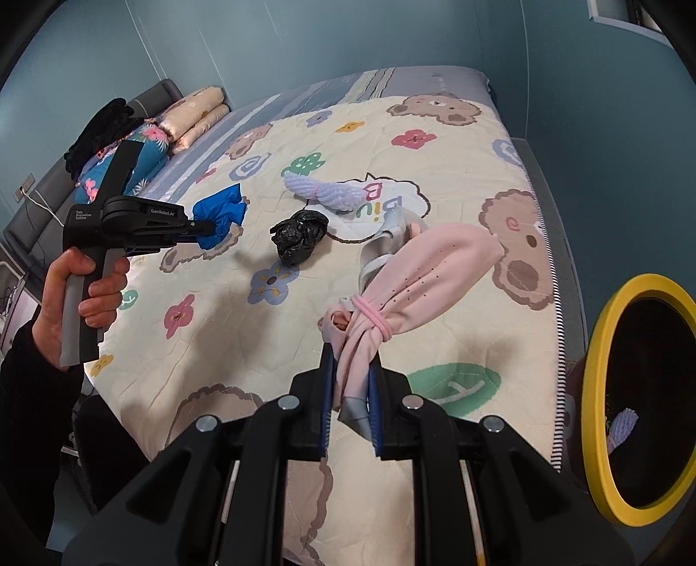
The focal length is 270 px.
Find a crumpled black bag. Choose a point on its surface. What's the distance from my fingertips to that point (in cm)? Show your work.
Where the fingertips would meet: at (352, 356), depth: about 12.9 cm
Crumpled black bag: at (300, 237), depth: about 32.8 cm
Forward = object depth - fingertip depth = 32.8 - 12.9 = 19.9 cm
Right of the fingertips: about -6.3 cm
Down from the fingertips: about -9.2 cm
Straight-line distance = sqrt(forward^2 + right^2 + down^2) = sqrt(19.9^2 + (-6.3)^2 + (-9.2)^2) = 22.8 cm
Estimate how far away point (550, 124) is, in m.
0.815
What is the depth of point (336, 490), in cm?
16.5
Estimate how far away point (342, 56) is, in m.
1.197
